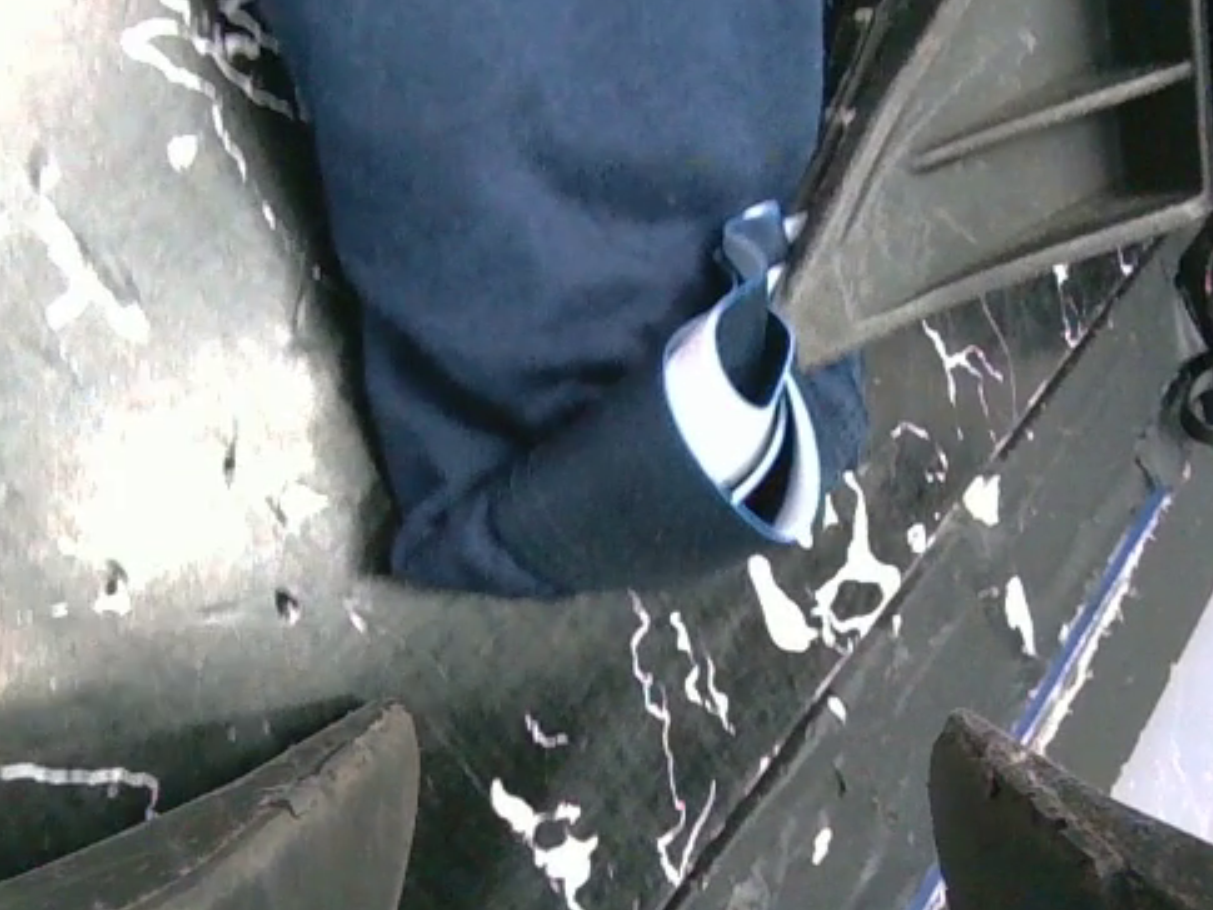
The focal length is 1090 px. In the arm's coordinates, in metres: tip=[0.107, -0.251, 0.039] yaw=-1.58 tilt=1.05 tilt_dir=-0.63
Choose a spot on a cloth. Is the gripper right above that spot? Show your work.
Cloth: at (548, 241)
Going straight down, the gripper lands at: (538, 700)
Gap right in the image ≈ -0.010 m
Gap up in the image ≈ 0.066 m
Image right, in the arm's axes = (cos(yaw), sin(yaw)) = (cos(-1.58), sin(-1.58)) = (-0.009, -1.000)
Image up, in the arm's axes = (-sin(yaw), cos(yaw)) = (1.000, -0.009)
Move = gap right · image right + gap up · image up = -0.010 · (-0.009, -1.000) + 0.066 · (1.000, -0.009) = (0.066, 0.009) m
New position = tip + move = (0.107, -0.251) + (0.066, 0.009) = (0.173, -0.242) m
Length of the move = √(0.066² + 0.009²) = 0.067 m
Lined up (within 0.02 m)? 0.067 ≥ 0.02, so no
